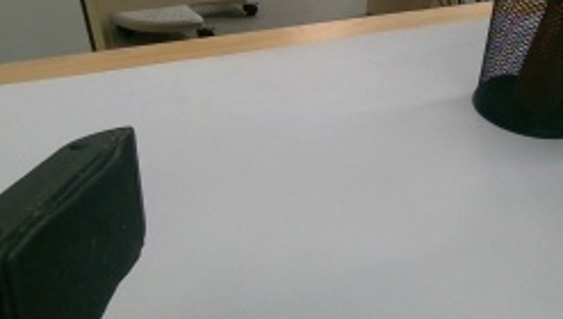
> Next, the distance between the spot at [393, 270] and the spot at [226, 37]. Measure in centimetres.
I get 35.0 centimetres.
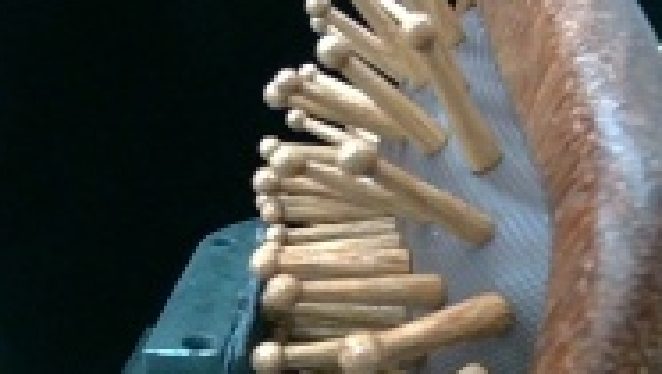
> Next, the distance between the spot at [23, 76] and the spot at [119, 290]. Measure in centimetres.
I get 35.7 centimetres.
